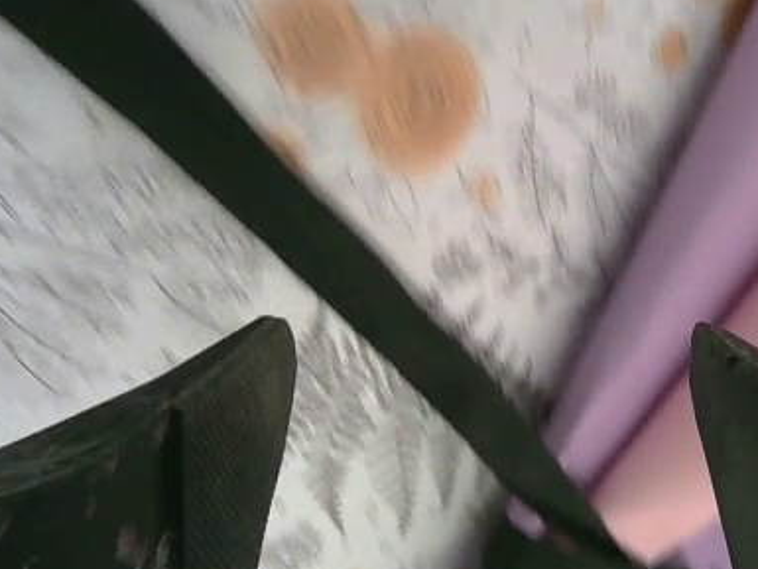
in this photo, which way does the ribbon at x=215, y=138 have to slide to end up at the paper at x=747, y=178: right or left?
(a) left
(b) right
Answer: (b) right
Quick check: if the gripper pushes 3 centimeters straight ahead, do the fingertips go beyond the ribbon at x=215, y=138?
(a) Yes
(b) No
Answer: (b) No
